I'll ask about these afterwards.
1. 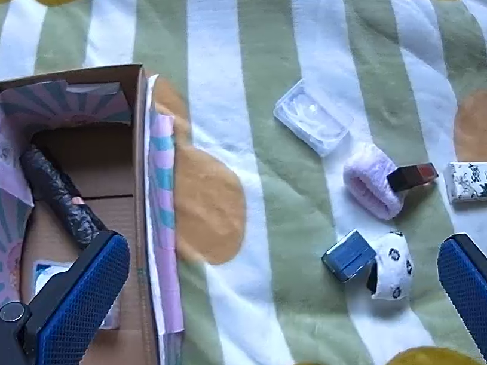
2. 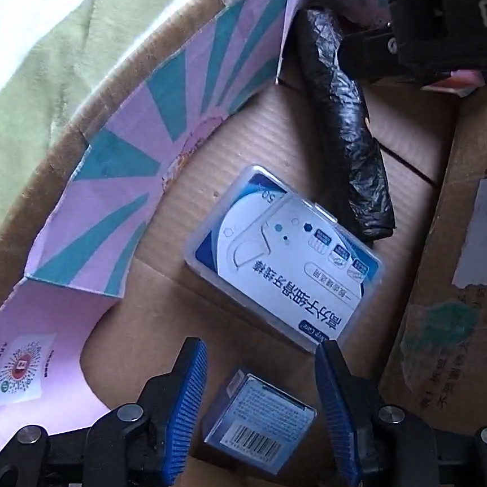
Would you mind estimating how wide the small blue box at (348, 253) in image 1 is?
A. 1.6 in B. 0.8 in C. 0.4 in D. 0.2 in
A.
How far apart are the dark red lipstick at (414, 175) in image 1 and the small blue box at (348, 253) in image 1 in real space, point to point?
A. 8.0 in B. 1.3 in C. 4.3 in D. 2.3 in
C.
